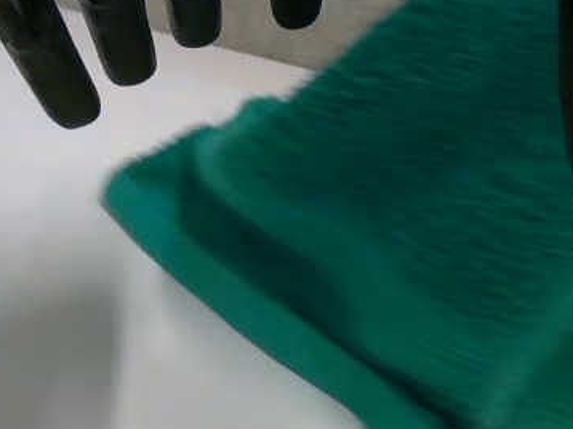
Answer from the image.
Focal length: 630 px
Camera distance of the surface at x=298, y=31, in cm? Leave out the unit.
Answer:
72.4
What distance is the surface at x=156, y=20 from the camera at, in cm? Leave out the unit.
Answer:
68.6
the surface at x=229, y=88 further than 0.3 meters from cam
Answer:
Yes
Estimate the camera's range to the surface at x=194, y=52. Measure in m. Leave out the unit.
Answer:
0.665
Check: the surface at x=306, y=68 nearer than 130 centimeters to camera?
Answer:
Yes
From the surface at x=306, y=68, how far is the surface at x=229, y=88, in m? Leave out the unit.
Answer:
0.179
